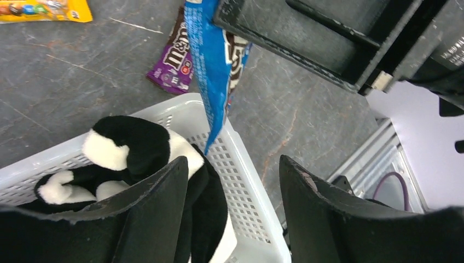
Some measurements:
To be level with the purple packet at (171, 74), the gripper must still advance 7 inches.
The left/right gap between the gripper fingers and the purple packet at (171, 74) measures 3 inches left.
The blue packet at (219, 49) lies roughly 3 inches from the fingertips.
